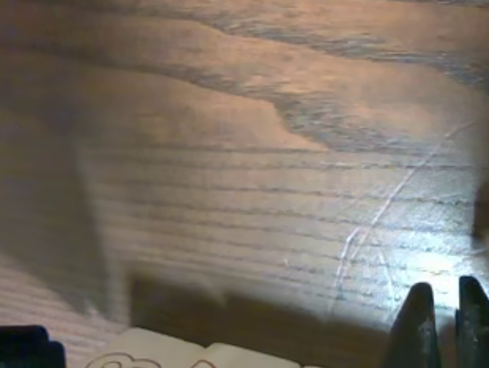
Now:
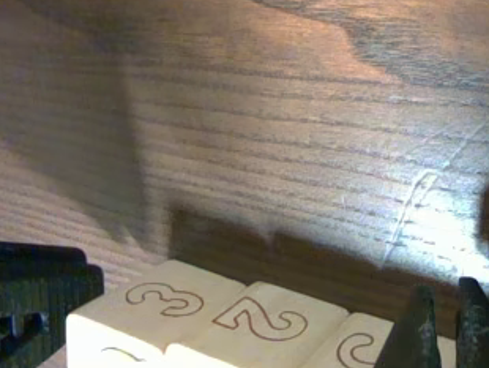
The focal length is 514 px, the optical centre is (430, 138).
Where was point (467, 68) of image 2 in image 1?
[383, 133]
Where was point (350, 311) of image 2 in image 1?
[302, 365]
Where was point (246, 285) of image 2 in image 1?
[205, 347]
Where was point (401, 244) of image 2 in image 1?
[342, 298]
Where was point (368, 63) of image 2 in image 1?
[297, 134]
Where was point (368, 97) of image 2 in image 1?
[299, 164]
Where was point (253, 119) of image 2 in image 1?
[198, 190]
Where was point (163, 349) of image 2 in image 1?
out of view
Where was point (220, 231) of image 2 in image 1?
[176, 297]
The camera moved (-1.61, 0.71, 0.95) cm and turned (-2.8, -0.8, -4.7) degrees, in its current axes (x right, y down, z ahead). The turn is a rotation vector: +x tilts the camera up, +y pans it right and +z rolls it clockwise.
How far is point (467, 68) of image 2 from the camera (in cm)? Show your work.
In image 1: (383, 133)
Lens distortion: small
Corrected for the turn = (383, 133) rotated by (2.8, 0.8, 4.7) degrees = (392, 104)
Disparity in x = 392 - 467 = -75 px
Pixels from centre = 392 - 430 = -38 px
Depth = (focal length × move right - pixels from centre × move ahead) / disparity = (514 × (-1.61) - (-38) × 0.95) / (-75) = (-827.54 - (-36.1)) / (-75) = -791.44 / (-75) = 10.6 cm
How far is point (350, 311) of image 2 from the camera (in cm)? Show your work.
In image 1: (302, 365)
Lens distortion: small
Corrected for the turn = (302, 365) rotated by (2.8, 0.8, 4.7) degrees = (295, 324)
Disparity in x = 295 - 350 = -55 px
Pixels from centre = 295 - 430 = -135 px
Depth = (focal length × move right - pixels from centre × move ahead) / disparity = (514 × (-1.61) - (-135) × 0.95) / (-55) = (-827.54 - (-128.25)) / (-55) = -699.29 / (-55) = 12.7 cm
